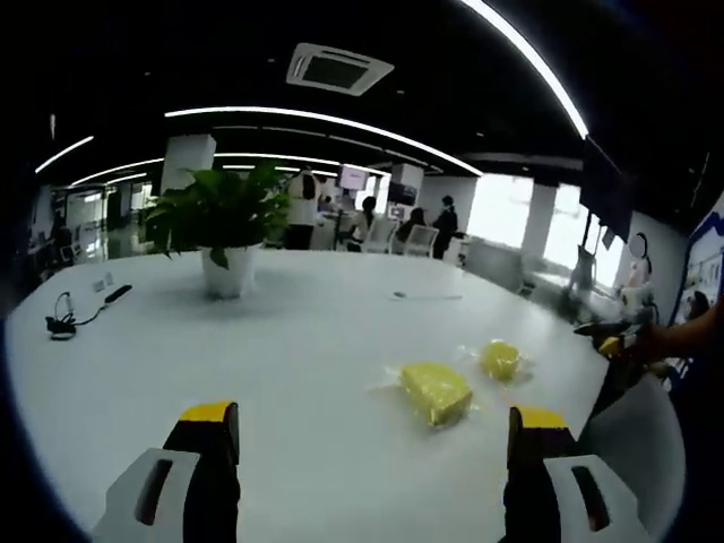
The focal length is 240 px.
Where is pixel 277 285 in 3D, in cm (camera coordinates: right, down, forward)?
(-26.8, -2.8, 62.8)

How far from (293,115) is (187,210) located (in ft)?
15.121

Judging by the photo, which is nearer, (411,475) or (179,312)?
(411,475)

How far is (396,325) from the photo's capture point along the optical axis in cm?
52.9

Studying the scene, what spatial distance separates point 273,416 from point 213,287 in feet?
1.276

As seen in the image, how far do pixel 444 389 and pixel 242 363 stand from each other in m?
0.291

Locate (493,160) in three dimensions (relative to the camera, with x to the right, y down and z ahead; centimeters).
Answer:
(245.4, -278.9, 391.7)

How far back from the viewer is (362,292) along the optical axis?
27.33 inches

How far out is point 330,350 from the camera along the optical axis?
399mm

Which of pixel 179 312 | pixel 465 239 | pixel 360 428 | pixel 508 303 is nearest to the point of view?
pixel 360 428

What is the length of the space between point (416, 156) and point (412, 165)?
18.10 inches

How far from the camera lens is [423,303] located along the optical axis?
685 mm

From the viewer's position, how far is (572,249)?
11.252 feet

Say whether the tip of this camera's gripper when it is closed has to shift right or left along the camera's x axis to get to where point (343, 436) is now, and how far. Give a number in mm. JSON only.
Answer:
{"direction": "left", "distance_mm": 33}

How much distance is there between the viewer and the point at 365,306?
601 millimetres

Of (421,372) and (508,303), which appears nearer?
(421,372)

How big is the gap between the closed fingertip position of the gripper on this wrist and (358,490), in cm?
14.6

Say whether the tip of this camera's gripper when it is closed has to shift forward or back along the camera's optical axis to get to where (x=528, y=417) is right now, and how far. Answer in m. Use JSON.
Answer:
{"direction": "back", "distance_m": 0.046}

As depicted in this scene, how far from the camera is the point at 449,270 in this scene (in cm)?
122.7

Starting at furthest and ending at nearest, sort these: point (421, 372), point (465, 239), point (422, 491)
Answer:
point (465, 239) → point (421, 372) → point (422, 491)

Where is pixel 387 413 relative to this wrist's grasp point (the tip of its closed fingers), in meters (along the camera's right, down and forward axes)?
(0.019, 0.102, 0.160)

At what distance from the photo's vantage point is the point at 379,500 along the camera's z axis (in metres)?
0.166

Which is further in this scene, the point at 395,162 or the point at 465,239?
the point at 395,162

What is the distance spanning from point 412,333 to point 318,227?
9.349 ft

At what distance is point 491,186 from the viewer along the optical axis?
486.5cm

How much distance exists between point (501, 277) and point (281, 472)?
1825 mm

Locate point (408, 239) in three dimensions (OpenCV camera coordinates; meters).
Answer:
(0.485, -0.791, 3.289)
